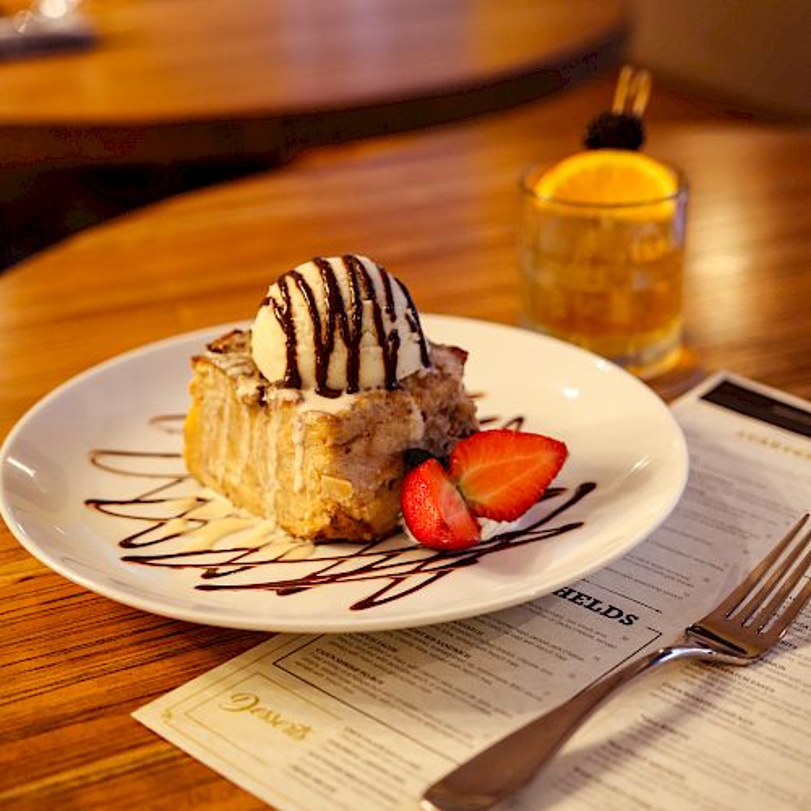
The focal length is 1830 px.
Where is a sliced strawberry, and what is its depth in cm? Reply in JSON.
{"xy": [505, 471], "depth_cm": 67.0}
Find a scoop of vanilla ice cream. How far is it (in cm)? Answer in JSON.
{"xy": [338, 328], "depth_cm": 68.8}
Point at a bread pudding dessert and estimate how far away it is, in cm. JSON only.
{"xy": [323, 401], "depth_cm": 68.5}
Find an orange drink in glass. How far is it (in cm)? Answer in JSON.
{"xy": [605, 257], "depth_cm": 81.5}
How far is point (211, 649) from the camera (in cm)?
62.7
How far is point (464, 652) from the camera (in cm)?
62.0
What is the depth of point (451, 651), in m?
0.621
